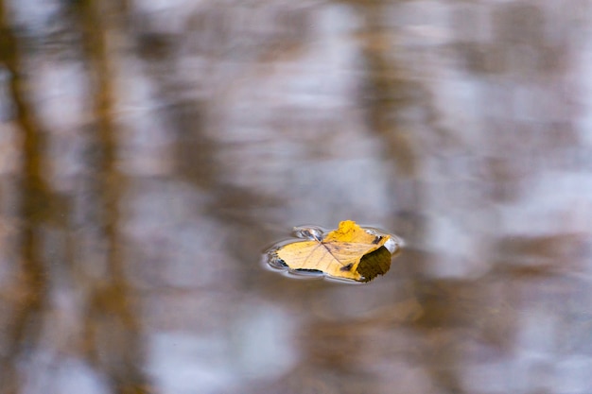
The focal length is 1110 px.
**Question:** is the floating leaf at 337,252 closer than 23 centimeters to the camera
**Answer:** No

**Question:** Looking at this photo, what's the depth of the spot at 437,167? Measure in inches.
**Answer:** Roughly 23.2 inches

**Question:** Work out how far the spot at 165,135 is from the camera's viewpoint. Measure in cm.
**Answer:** Roughly 64.7 centimeters

